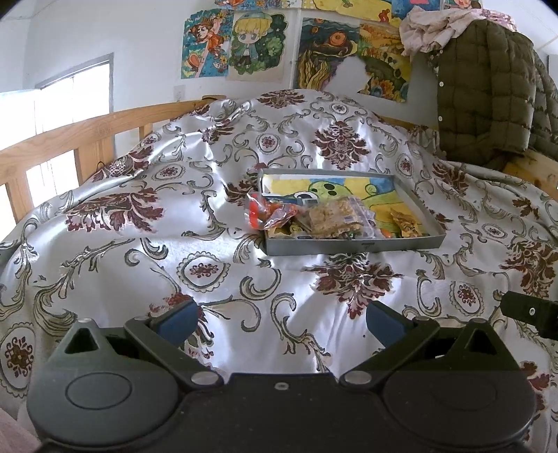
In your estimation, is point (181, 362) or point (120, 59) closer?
point (181, 362)

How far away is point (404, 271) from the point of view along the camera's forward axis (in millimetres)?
395

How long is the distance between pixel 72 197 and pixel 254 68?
100.4cm

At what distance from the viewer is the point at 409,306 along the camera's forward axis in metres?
0.318

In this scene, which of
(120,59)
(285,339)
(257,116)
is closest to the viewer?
(285,339)

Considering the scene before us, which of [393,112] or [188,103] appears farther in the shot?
[393,112]

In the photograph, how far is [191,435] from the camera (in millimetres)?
39

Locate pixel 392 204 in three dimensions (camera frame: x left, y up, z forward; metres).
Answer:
(-0.259, 0.084, 0.572)

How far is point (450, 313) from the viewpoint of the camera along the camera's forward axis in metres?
0.304

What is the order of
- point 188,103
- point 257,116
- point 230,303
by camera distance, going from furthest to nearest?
point 188,103, point 257,116, point 230,303

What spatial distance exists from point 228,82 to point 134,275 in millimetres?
1139

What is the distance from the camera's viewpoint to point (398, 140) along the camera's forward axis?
69.4cm

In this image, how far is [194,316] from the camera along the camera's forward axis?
0.398 ft

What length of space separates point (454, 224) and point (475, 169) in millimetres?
296

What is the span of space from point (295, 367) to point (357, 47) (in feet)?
4.077

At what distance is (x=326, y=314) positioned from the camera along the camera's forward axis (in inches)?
11.75

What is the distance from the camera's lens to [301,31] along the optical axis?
0.894m

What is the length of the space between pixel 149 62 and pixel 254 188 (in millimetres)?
1127

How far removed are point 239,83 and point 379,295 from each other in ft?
3.723

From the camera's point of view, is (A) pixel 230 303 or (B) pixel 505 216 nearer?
(A) pixel 230 303

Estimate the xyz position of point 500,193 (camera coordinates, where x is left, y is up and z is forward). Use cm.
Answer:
(-59.1, 12.6, 51.2)

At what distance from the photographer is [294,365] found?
23.7 centimetres

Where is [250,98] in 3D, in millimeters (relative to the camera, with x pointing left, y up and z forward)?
(113, 507, 828)
